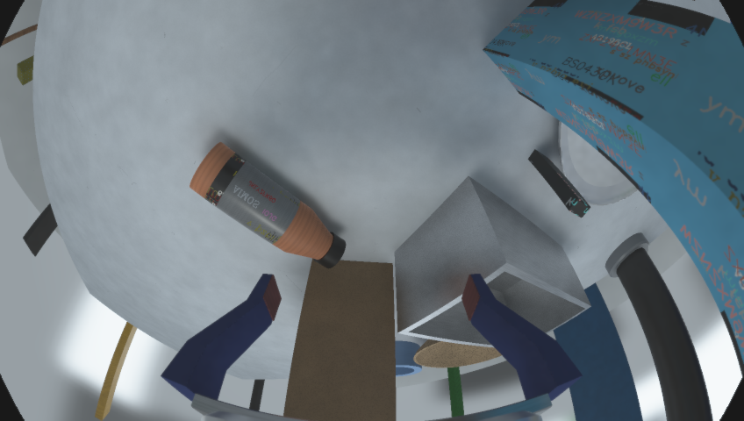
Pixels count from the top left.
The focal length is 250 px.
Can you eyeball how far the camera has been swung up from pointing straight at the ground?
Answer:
41°
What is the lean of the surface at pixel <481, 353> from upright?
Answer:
43°
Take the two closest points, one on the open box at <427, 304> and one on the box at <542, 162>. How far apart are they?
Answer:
1.7 inches
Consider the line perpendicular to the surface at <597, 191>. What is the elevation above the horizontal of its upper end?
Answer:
70°
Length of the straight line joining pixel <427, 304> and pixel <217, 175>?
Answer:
6.8 inches
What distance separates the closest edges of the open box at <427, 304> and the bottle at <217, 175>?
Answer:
2.1 inches
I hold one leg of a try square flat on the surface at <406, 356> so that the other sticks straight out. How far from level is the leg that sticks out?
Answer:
0°
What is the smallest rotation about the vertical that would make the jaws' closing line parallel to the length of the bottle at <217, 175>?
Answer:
45°
